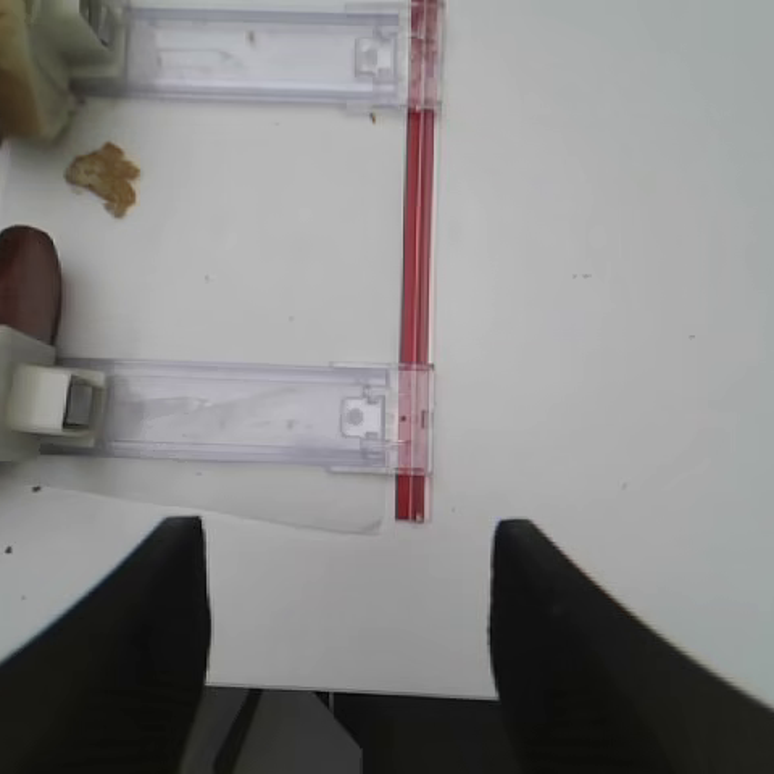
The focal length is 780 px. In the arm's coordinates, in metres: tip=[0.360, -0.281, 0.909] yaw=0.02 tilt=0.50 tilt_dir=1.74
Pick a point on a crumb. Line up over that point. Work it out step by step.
Crumb: at (100, 170)
Spot straight below the gripper: (382, 509)
Error right in the image ≈ -0.102 m
Error up in the image ≈ 0.122 m
Image right, in the arm's axes = (cos(yaw), sin(yaw)) = (cos(0.02), sin(0.02)) = (1.000, 0.020)
Image up, in the arm's axes = (-sin(yaw), cos(yaw)) = (-0.020, 1.000)
Move = error right * image right + error up * image up = -0.102 * (1.000, 0.020) + 0.122 * (-0.020, 1.000) = (-0.104, 0.120) m
New position = tip + move = (0.360, -0.281) + (-0.104, 0.120) = (0.256, -0.161) m
Distance to move = sqrt((-0.104)^2 + 0.120^2) = 0.159 m
Lined up before moving (within 0.02 m)? 0.159 >= 0.02, so no
